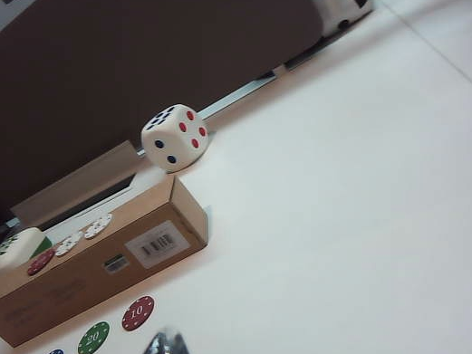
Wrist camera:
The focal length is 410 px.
- To push the red chip at pixel (136, 315) off the nearer of the photo's left and right edges, which side of it do I poke, left or right?
Options: right | left
- right
- Should a rope on the red chip at pixel (136, 315) be pulled leftwards to centre it in the frame?
Options: yes | no
- no
- If this photo were printed as a transparency, would the green chip at pixel (96, 334) appear on the left or right when viewed face-up?
Options: right | left
- left
- Which image half, right or left, should the arm drop a lid in so it is on the other side from the green chip at pixel (96, 334)?
Options: left | right
- right
